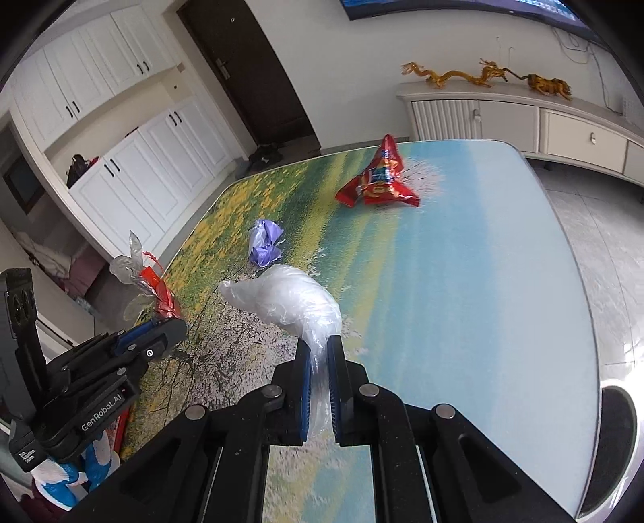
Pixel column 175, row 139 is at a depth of 1563 millimeters.
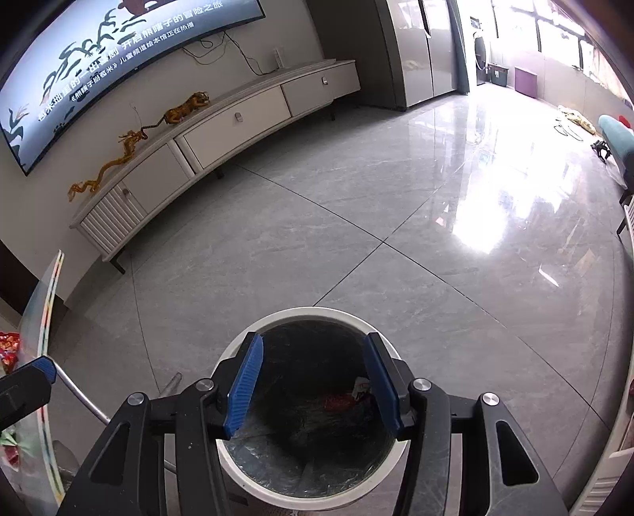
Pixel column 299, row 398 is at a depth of 416 millimeters.
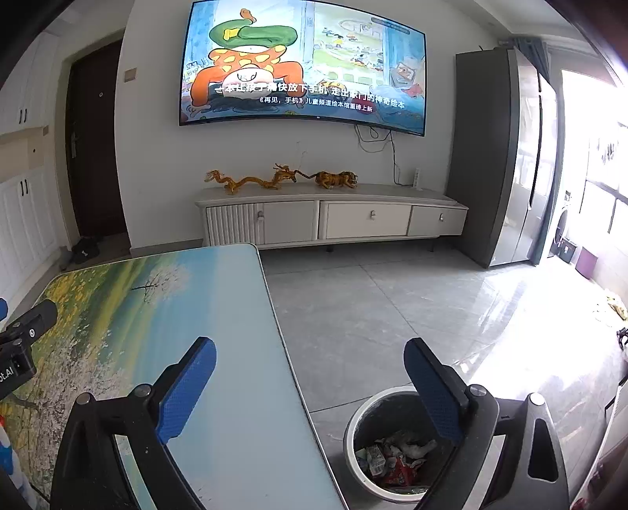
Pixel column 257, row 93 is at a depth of 1015 millimeters.
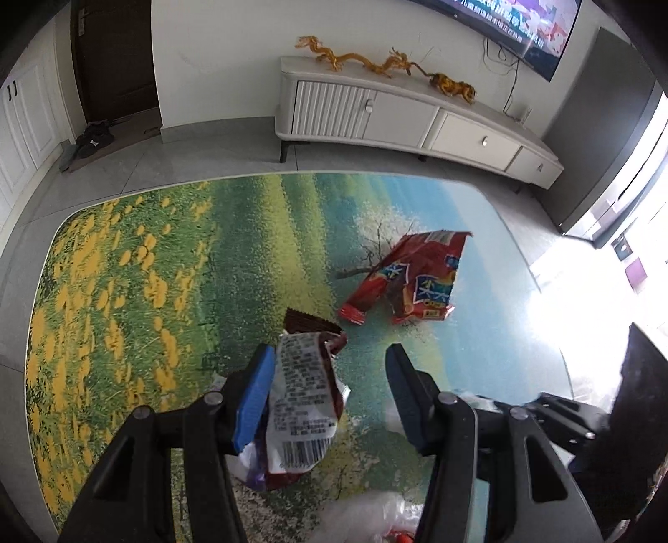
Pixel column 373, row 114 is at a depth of 823 millimeters.
